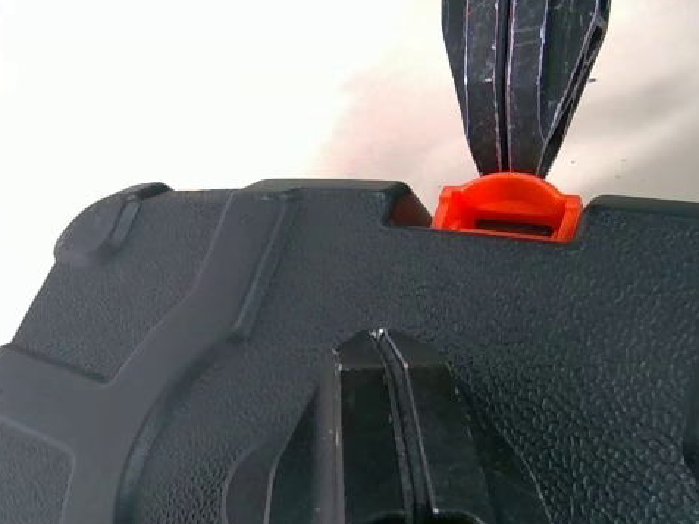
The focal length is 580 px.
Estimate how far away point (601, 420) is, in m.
0.096
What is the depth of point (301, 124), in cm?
21.9
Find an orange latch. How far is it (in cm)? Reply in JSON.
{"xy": [507, 207], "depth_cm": 11.4}
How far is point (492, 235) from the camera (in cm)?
11.4
